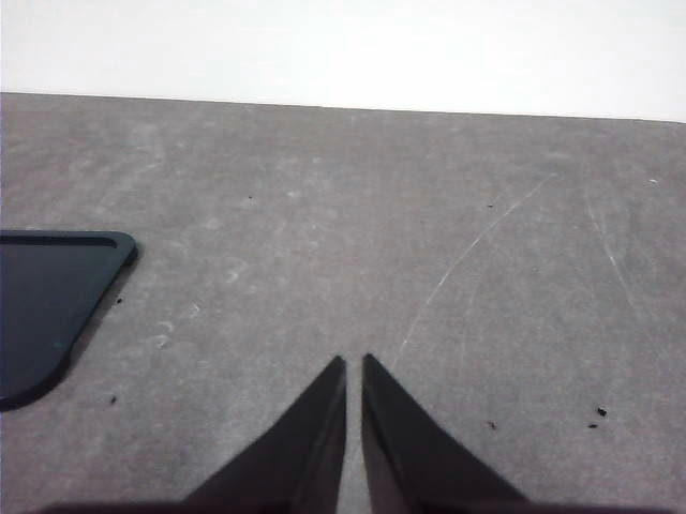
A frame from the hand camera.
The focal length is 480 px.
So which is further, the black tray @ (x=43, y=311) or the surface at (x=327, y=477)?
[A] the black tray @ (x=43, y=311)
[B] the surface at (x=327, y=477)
[A]
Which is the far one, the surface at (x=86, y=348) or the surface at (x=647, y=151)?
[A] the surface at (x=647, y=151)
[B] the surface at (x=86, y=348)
[A]
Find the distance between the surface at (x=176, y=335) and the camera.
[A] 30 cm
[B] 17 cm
[A]
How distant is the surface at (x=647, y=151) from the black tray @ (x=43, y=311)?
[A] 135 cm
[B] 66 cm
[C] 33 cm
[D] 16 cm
[B]
